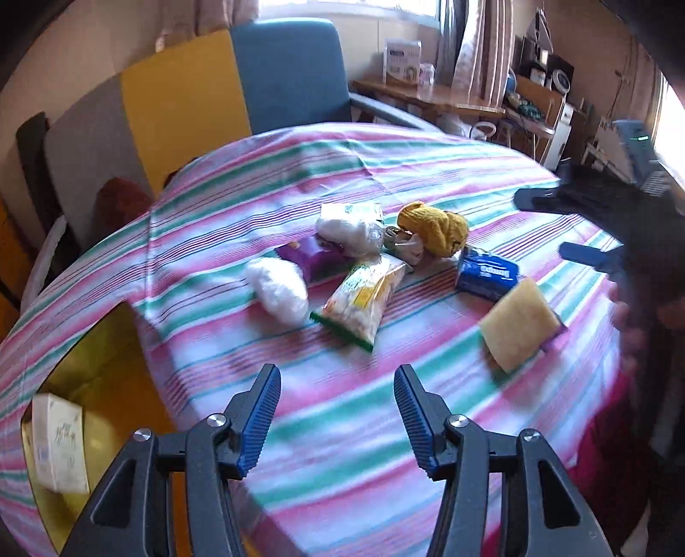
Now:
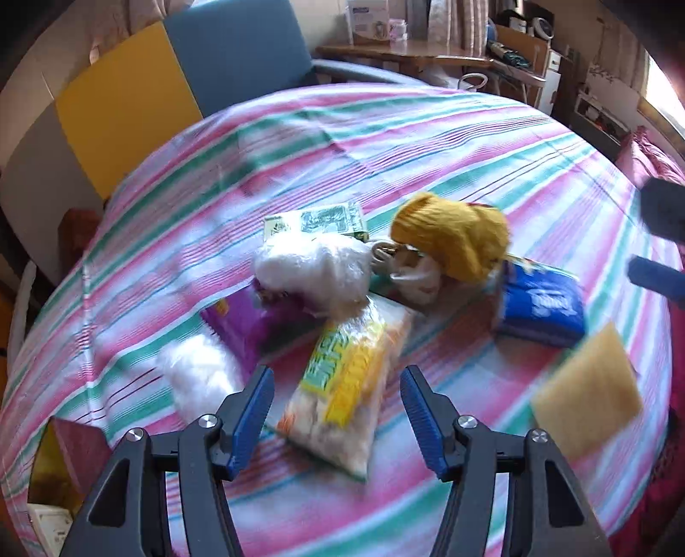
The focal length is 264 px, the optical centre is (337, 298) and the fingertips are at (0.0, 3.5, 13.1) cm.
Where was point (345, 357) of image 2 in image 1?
[367, 276]
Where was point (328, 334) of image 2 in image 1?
[357, 265]
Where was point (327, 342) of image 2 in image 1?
[356, 269]
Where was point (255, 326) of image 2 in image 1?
[315, 257]
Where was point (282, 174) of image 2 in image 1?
[328, 183]
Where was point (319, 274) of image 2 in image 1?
[357, 233]
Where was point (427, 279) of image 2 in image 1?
[415, 246]
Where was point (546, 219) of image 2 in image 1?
[508, 234]
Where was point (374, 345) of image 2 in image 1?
[383, 274]
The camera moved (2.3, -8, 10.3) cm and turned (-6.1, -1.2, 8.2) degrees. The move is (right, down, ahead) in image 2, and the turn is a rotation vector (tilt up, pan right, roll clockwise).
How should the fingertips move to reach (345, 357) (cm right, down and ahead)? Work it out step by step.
Same point in image 1: (367, 276)
Lens distortion: small
With the camera's turn undone = (367, 276) rotated by (6.1, 1.2, -8.2) degrees = (368, 243)
Shift in y = 243 - 357 = -114 px
Pixels from centre = 243 - 298 = -55 px
Depth = (focal length * move down - pixels from centre * move ahead) / shift = (264 * (-8) - (-55) * 10.3) / (-114) = (-2112 - (-566.5)) / (-114) = -1545.5 / (-114) = 13.6 cm
Right of the camera = (x - centre x) * depth / focal length = (345 - 337) * 13.6 / 264 = 0.4 cm
Down from the camera = (y - centre y) * depth / focal length = (357 - 298) * 13.6 / 264 = 3.0 cm
From the fingertips = (right, down, depth) - fingertips = (0.4, 3.0, 13.6) - (0.0, 3.5, 13.1) = (0.4, -0.5, 0.5) cm
Between the fingers? maybe
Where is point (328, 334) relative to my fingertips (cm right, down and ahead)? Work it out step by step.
Same point in image 1: (357, 265)
Lens distortion: small
With the camera's turn undone = (357, 265) rotated by (6.1, 1.2, -8.2) degrees = (356, 233)
Shift in y = 233 - 334 = -101 px
Pixels from centre = 233 - 298 = -65 px
Depth = (focal length * move down - pixels from centre * move ahead) / shift = (264 * (-8) - (-65) * 10.3) / (-101) = (-2112 - (-669.5)) / (-101) = -1442.5 / (-101) = 14.3 cm
Right of the camera = (x - centre x) * depth / focal length = (328 - 337) * 14.3 / 264 = -0.5 cm
Down from the camera = (y - centre y) * depth / focal length = (334 - 298) * 14.3 / 264 = 2.0 cm
From the fingertips = (right, down, depth) - fingertips = (-0.5, 2.0, 14.3) - (0.0, 3.5, 13.1) = (-0.5, -1.5, 1.2) cm
Between the fingers? no
